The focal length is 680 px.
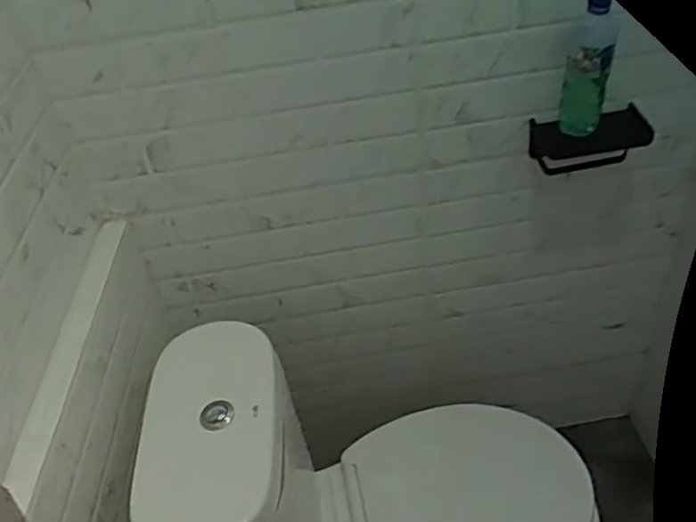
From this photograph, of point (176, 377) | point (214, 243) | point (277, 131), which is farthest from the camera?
point (214, 243)

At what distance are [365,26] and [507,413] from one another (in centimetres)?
74.5

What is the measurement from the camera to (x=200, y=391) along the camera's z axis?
36.80 inches

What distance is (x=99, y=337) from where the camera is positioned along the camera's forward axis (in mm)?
960

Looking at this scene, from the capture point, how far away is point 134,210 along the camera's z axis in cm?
112.2

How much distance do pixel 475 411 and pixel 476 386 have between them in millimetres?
239

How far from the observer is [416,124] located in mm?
1076

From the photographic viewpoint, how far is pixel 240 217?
3.816 feet

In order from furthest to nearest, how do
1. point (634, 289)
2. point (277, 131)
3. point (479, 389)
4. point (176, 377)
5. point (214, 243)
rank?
point (479, 389), point (634, 289), point (214, 243), point (277, 131), point (176, 377)

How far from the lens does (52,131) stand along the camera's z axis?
1016 millimetres

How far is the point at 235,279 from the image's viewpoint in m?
1.25

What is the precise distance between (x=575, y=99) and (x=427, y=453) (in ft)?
2.14

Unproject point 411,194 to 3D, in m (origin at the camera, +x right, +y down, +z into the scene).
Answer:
(0.108, -0.114, 1.168)

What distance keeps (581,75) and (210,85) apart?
1.777 feet

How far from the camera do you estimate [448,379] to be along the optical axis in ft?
4.85

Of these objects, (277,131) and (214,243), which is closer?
(277,131)

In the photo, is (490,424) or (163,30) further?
(490,424)

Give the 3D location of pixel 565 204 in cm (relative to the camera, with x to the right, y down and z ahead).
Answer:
(38.4, -10.0, 120.4)

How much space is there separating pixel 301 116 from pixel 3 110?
41.2 cm

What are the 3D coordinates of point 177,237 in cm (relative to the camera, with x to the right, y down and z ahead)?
(-29.3, -4.1, 117.3)

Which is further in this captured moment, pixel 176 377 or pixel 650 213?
pixel 650 213

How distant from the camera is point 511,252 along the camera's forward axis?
1.28 metres

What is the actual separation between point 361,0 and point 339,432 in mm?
942
